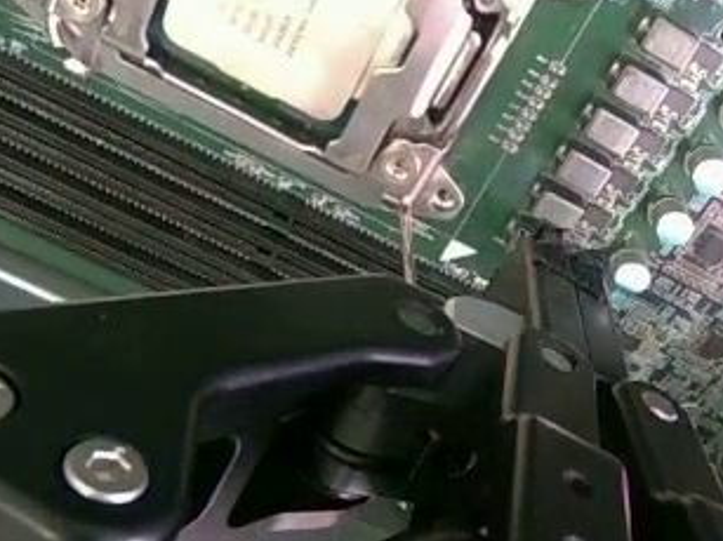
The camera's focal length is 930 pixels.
Give me the range from the camera to the point at (130, 3). No need to be exact.
19 centimeters
What's the 3D distance the point at (175, 368) to the point at (304, 316)? No need to be exact.
2 centimeters
Estimate the true distance between the point at (3, 24) and the point at (297, 299). No need to be exact.
13 centimeters
Not the pixel distance, the real one: how far is the point at (658, 52) from the point at (243, 262)? No need to be exact.
10 centimeters
Estimate depth: the point at (297, 299). No need to be exact.
11 centimeters
